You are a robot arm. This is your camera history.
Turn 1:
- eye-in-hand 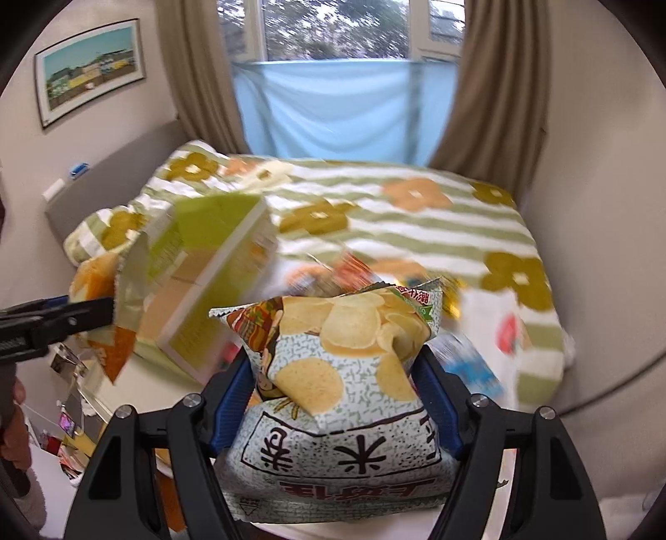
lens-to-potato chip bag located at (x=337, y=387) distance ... 0.07 metres
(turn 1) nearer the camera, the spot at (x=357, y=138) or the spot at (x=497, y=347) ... the spot at (x=497, y=347)
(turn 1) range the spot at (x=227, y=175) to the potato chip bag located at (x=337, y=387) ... 1.44 metres
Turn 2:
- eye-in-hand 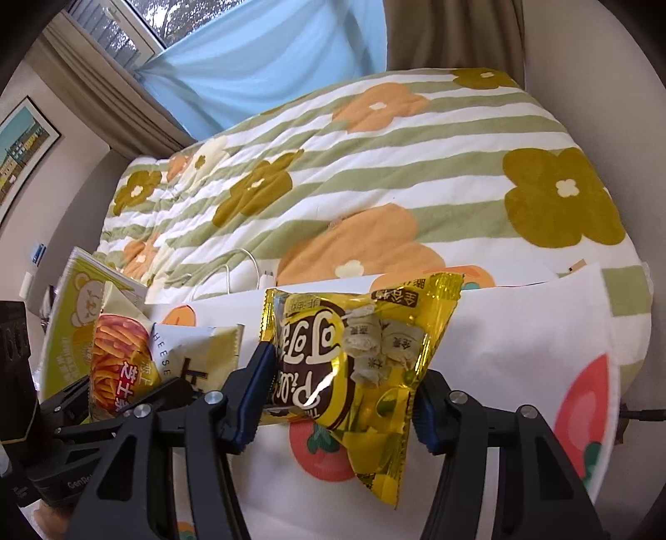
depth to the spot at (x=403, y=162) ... 0.49 metres
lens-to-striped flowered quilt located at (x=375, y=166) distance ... 0.51 metres
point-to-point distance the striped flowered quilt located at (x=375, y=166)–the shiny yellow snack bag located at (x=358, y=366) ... 0.52 metres
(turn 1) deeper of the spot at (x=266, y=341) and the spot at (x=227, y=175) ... the spot at (x=227, y=175)
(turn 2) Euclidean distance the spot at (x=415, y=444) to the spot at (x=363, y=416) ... 0.07 metres
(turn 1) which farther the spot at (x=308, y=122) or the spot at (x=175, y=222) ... the spot at (x=308, y=122)
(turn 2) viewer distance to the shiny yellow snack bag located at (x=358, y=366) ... 0.09 metres
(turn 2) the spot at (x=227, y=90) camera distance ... 1.04 metres
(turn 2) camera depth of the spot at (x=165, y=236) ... 0.78 metres
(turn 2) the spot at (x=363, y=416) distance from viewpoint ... 0.08 metres
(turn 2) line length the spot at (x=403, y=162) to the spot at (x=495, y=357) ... 0.48 metres
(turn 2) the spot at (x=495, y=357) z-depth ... 0.13 metres
